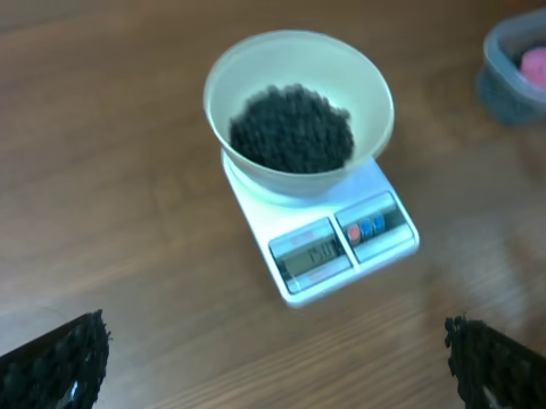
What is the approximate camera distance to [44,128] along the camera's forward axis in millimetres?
430

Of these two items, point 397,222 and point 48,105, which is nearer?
point 397,222

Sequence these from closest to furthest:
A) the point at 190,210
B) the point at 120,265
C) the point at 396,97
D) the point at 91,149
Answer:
1. the point at 120,265
2. the point at 190,210
3. the point at 91,149
4. the point at 396,97

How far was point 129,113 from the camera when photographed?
443 millimetres

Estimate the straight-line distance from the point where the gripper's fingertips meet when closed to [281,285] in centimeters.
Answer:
24.9

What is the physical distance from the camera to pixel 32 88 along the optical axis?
45.7 cm

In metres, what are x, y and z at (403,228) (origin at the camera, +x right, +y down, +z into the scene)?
(0.131, 0.025, 0.367)

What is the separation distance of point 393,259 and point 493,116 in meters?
0.25

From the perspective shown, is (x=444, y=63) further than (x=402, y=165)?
Yes

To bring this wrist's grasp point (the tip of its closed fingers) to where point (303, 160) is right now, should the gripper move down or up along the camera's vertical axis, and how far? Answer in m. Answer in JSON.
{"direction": "up", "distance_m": 0.076}

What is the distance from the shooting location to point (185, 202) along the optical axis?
0.39 m

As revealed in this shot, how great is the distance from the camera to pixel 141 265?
14.31 inches

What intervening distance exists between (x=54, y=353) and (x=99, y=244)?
0.32 m

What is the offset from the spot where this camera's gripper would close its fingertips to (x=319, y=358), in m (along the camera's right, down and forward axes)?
(0.039, 0.105, 0.235)

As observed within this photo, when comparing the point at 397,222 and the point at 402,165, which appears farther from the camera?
the point at 402,165

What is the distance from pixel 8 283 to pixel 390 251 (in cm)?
36.5

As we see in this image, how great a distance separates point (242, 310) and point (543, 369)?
0.30 metres

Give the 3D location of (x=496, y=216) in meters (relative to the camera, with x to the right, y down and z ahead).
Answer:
(0.247, 0.013, 0.396)

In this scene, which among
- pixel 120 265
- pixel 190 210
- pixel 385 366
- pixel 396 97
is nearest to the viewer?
pixel 385 366

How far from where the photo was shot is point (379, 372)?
32.6 centimetres

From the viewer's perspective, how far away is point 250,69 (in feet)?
1.22

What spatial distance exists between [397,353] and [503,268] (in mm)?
147

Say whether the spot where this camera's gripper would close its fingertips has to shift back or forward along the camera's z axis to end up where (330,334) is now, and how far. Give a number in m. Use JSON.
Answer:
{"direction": "forward", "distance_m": 0.244}

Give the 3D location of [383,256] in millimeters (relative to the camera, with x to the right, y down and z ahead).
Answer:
(108, 51, 356)

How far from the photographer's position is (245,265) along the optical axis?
0.37 metres

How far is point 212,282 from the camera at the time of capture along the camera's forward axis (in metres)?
0.36

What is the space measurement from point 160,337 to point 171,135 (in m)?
0.22
